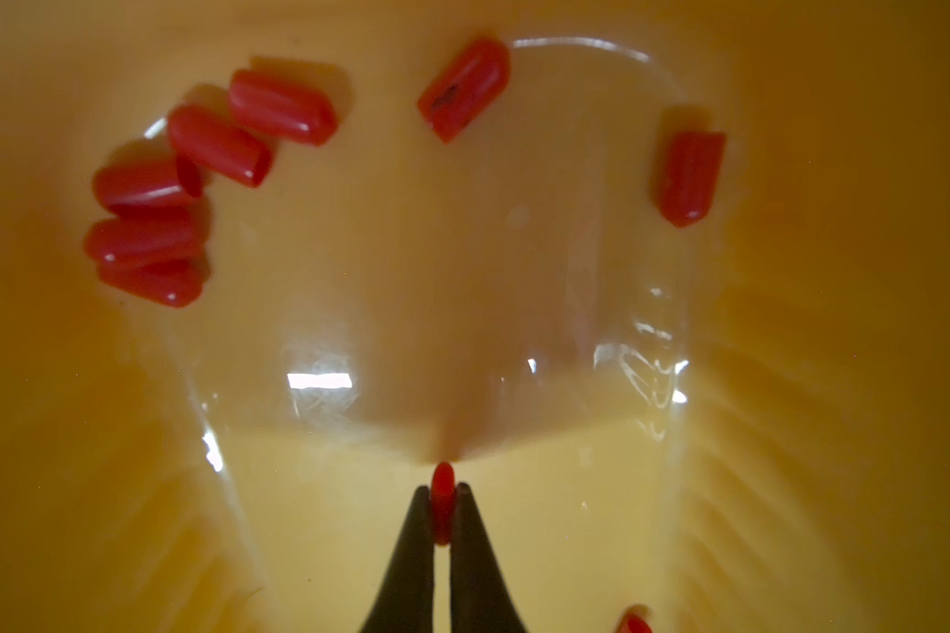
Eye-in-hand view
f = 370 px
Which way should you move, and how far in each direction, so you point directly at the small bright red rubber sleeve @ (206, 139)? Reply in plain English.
Correction is 4.5 centimeters to the left and 8.1 centimeters up.
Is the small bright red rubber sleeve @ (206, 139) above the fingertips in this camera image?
Yes.
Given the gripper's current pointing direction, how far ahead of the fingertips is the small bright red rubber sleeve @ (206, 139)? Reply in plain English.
Roughly 1.3 centimeters.
